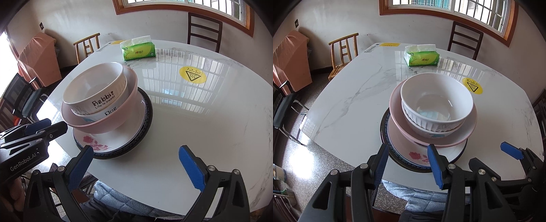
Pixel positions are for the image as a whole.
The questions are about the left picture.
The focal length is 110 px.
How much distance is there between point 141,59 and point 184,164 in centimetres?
41.0

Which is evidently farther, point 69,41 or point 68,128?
point 69,41

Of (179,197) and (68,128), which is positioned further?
(68,128)

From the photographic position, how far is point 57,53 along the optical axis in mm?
1367

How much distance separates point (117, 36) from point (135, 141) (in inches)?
54.20

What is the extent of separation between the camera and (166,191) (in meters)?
0.15

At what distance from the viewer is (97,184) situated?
0.792ft

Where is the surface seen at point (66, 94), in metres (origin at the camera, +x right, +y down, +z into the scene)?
(-0.121, -0.037, 0.153)

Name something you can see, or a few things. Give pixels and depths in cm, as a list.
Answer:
- tabletop (205, 123): 20.3 cm

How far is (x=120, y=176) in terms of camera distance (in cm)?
17.8

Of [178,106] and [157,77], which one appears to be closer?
[178,106]

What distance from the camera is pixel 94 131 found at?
0.462ft

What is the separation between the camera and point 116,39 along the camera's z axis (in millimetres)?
1075

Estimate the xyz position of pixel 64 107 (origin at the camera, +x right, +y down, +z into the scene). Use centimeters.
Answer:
(-13.3, -1.6, 16.1)

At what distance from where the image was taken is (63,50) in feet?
4.63

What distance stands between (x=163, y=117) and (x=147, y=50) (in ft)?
0.95

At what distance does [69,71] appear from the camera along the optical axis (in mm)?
1750

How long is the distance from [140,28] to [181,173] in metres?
1.29
